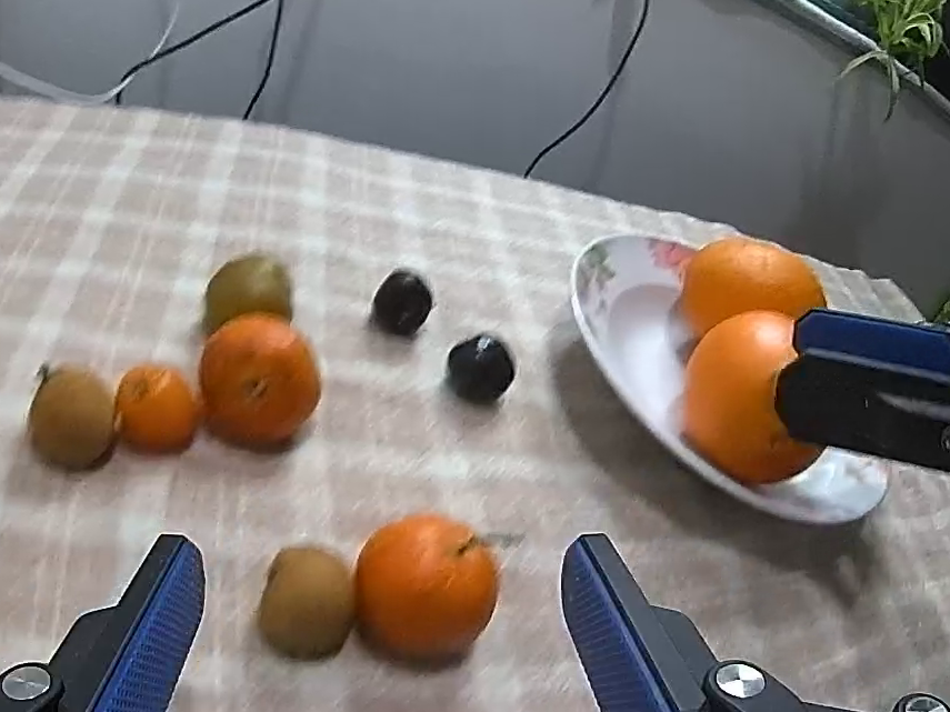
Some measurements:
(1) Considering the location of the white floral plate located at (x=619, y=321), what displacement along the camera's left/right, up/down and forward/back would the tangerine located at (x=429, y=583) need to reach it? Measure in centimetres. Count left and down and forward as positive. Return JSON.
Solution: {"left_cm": -9.6, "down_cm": -7.3, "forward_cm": 13.8}
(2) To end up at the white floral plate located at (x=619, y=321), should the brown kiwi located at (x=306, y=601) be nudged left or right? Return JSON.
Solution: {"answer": "right"}
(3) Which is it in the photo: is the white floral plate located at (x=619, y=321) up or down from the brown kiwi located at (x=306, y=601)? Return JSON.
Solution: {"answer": "up"}
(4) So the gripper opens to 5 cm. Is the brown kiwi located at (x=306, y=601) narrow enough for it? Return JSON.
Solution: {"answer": true}
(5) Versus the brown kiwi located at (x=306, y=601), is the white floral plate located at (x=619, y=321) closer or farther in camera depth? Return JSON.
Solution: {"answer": "farther"}
